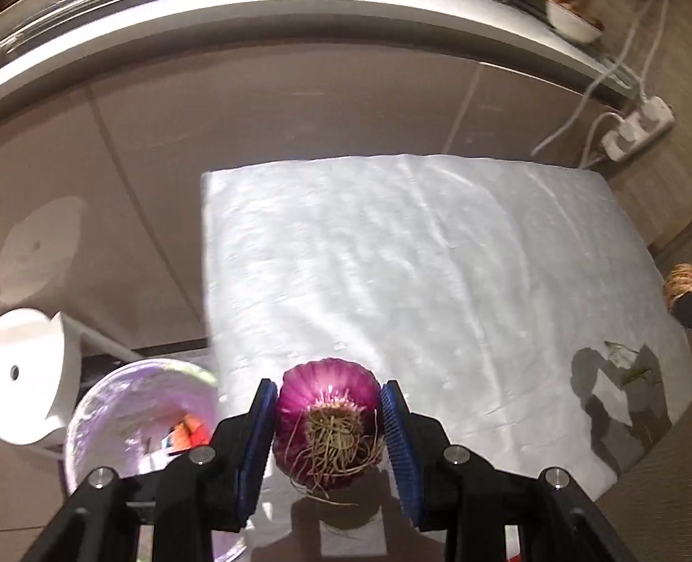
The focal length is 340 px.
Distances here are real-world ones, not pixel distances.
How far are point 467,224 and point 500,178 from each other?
106mm

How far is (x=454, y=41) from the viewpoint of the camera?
311mm

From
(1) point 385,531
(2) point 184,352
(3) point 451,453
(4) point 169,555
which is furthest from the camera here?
(2) point 184,352

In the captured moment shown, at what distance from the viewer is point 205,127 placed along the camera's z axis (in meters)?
0.346

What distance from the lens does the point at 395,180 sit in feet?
1.083

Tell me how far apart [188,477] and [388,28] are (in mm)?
395

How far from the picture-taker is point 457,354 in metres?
0.245

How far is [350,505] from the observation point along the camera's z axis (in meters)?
0.182

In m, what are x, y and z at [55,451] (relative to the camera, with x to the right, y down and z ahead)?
(-0.760, 0.429, 0.561)

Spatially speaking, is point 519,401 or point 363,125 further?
point 363,125

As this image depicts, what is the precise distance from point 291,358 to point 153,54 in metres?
0.320

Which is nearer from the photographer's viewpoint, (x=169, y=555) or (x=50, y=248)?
(x=169, y=555)

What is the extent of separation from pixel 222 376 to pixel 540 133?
1.856 ft

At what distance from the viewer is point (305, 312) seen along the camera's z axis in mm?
247

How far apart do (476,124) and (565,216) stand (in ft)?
0.600

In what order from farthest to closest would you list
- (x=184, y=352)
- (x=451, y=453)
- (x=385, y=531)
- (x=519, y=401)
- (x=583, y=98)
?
(x=184, y=352), (x=583, y=98), (x=519, y=401), (x=385, y=531), (x=451, y=453)

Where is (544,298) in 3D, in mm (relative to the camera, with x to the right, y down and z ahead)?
(188, 13, 285)

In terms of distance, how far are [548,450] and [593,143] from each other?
565mm

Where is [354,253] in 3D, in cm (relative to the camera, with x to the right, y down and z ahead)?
(0.7, -2.2, 27.8)

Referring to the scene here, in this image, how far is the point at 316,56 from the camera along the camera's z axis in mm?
306

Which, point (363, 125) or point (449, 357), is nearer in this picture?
point (449, 357)

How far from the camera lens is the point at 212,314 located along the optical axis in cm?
23.7

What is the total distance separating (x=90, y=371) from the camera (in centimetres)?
79.8
